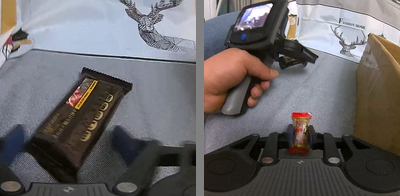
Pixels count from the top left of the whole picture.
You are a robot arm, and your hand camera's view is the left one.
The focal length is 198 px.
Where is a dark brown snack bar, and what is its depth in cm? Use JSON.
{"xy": [82, 114], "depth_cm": 16.4}
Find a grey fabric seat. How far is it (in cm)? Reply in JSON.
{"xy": [160, 96], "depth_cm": 20.1}
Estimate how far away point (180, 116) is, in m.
0.18
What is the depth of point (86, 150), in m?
0.14
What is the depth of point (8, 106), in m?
0.19
